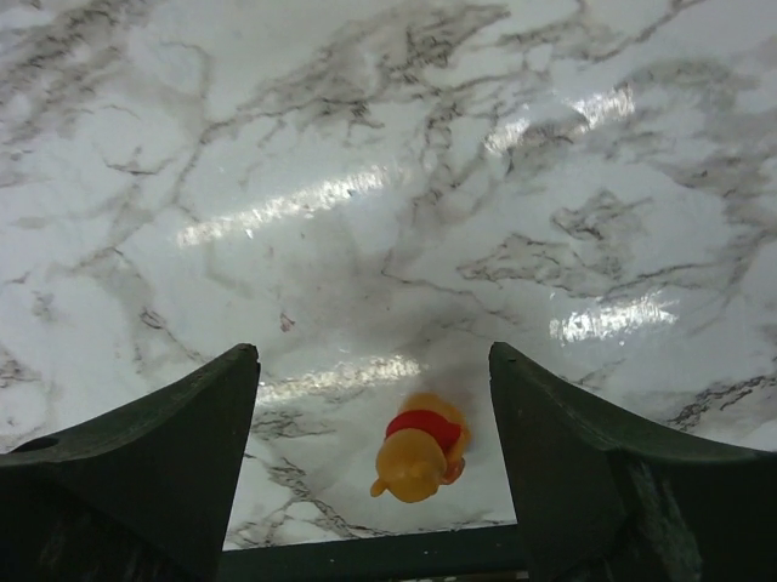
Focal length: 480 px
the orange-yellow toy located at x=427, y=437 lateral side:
right
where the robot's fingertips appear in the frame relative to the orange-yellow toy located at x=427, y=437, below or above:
above
